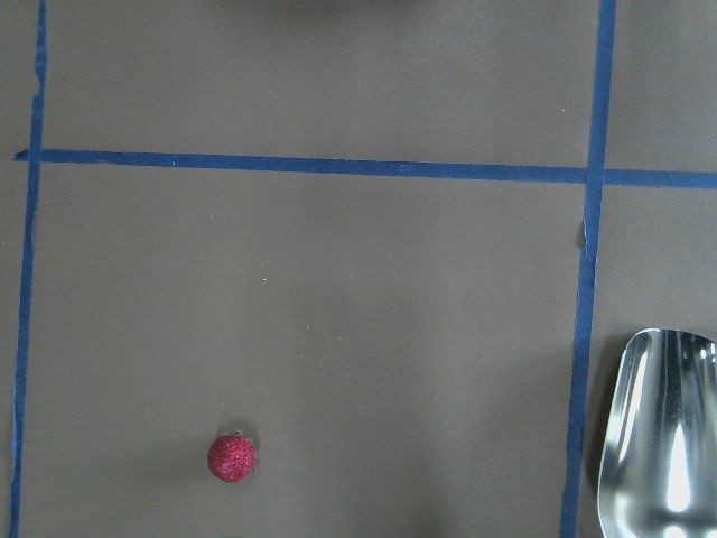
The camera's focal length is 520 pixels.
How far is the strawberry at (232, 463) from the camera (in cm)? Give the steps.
Physical span ≈ 3.1 cm
Edge pixels: (226, 435), (237, 481)
Span in pixels = √((237 - 226)² + (481 - 435)²) = 47 px
Depth = focal length · physical span / span in pixels = 520 · 3.1 / 47 = 34.3 cm
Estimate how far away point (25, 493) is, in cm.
39.4
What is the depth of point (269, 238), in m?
0.365
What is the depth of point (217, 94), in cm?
37.0
